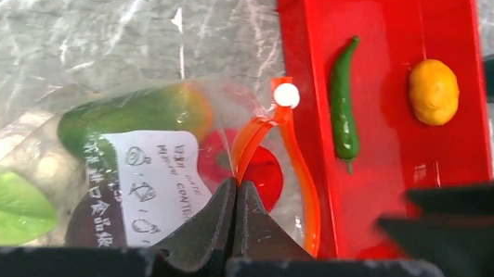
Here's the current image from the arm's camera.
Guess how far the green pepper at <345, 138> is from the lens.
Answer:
430 mm
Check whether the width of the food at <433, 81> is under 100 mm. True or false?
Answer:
true
